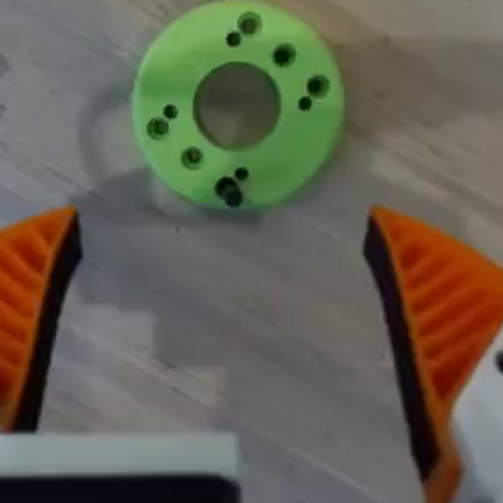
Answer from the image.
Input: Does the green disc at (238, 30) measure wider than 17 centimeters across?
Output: No.
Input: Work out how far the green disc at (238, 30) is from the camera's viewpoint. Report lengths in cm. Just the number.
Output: 26.4
